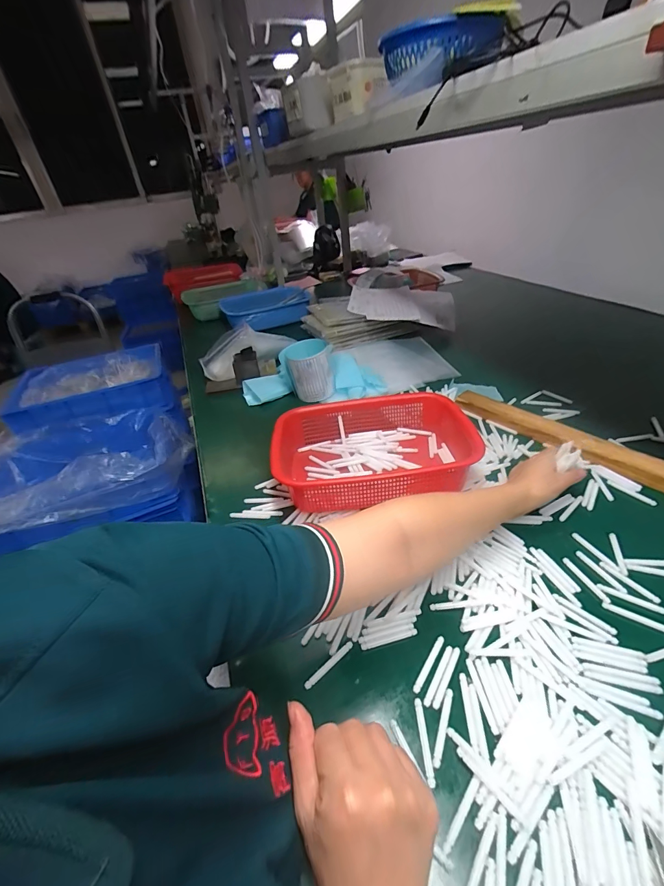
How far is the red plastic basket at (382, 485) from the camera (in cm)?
56.9
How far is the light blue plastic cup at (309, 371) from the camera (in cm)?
79.1
